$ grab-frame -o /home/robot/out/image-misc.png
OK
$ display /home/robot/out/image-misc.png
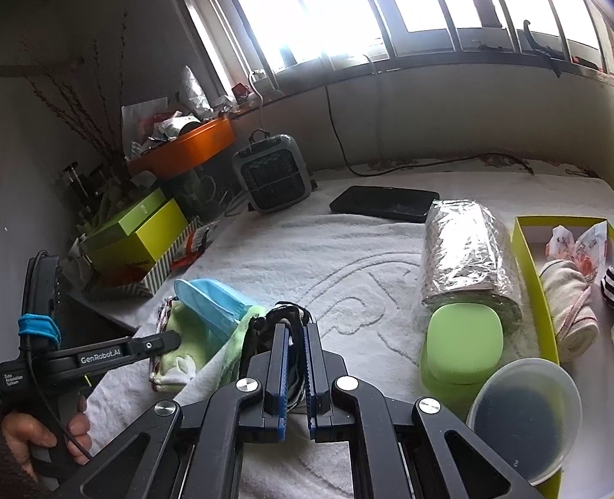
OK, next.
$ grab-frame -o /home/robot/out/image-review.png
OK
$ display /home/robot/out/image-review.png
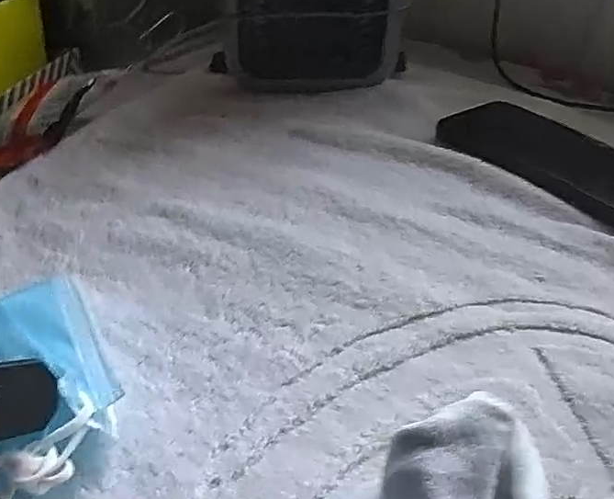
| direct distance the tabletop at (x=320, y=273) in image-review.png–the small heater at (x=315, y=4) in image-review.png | 201 millimeters |
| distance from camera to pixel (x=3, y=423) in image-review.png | 120 millimeters |
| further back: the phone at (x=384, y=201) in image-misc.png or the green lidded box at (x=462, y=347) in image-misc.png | the phone |
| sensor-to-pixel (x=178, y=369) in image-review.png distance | 186 millimeters |
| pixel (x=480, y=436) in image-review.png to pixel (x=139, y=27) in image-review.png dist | 503 millimeters |
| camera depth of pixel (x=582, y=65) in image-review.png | 441 millimeters |
